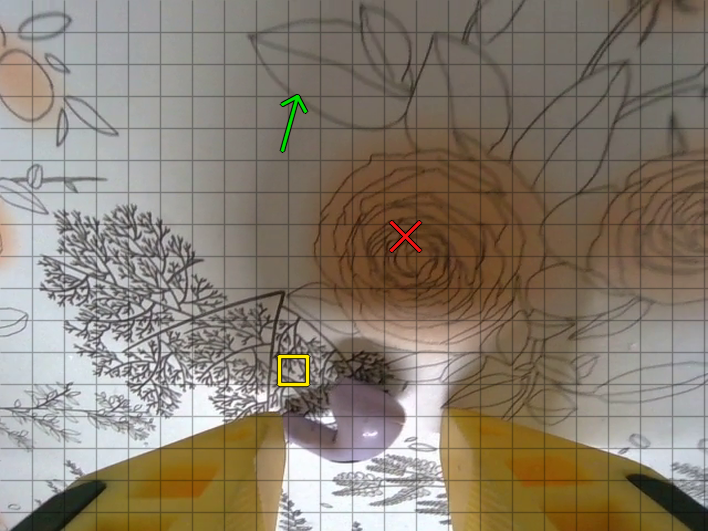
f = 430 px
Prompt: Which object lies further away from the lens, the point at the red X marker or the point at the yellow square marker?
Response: The point at the yellow square marker

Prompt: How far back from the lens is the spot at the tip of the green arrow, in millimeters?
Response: 68 millimetres

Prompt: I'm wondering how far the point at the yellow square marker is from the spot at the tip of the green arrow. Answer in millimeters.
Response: 58 millimetres

